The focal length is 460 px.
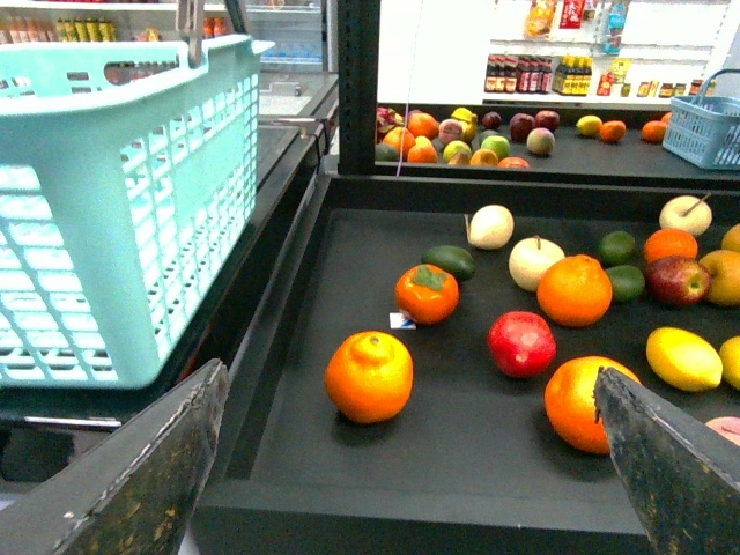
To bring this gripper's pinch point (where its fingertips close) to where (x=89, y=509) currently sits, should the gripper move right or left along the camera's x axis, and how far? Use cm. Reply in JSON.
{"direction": "left", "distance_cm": 4.6}

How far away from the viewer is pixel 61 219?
9.00 inches

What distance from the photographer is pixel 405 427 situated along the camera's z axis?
0.513 metres

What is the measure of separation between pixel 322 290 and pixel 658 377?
0.477m

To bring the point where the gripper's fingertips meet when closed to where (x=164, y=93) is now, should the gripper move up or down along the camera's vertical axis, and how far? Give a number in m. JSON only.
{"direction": "up", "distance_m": 0.136}

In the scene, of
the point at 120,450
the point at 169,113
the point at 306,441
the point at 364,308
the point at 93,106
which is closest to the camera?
the point at 120,450

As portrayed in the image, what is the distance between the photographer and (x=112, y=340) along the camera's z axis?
278 mm

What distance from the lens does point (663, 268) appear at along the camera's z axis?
2.339 feet

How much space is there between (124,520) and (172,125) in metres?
0.311

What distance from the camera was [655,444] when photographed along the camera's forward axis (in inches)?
3.22

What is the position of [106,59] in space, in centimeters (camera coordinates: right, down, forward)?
(-26.9, -22.8, 46.8)

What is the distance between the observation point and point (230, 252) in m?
0.520

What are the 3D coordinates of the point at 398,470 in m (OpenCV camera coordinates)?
(0.030, 0.190, 0.466)

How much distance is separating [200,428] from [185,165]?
285 millimetres

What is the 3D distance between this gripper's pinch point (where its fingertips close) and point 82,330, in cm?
24.8

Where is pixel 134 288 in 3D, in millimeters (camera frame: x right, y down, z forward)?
(-138, 4, 271)

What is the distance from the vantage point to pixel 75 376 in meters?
0.300

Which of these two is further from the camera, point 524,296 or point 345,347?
point 524,296

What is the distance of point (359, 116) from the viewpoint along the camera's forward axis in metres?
0.916

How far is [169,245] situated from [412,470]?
0.319 meters

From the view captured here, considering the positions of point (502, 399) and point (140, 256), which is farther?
point (502, 399)

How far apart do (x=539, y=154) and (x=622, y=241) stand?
51.1 cm

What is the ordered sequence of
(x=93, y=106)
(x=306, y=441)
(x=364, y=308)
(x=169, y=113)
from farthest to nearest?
(x=364, y=308) > (x=306, y=441) > (x=169, y=113) > (x=93, y=106)

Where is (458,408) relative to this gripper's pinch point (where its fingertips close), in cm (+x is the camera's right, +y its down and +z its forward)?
(9.5, 12.6, 43.7)

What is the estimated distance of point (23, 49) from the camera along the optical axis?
0.456 metres

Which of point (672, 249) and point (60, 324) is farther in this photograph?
point (672, 249)

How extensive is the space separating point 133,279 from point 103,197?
0.054 m
